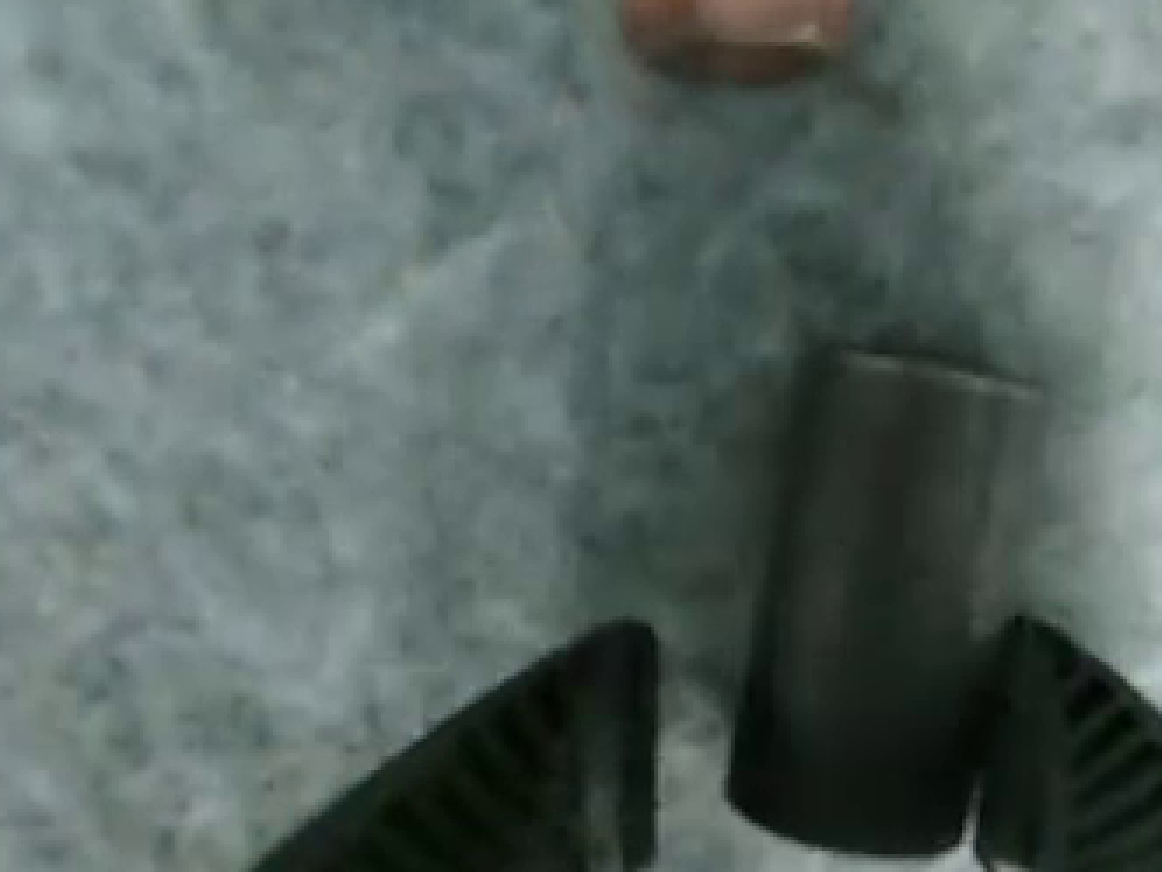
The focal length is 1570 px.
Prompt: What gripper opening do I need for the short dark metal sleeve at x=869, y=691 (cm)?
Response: 1.6

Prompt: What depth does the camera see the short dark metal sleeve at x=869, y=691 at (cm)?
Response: 11.0

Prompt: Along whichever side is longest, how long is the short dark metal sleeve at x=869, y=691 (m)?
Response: 0.034

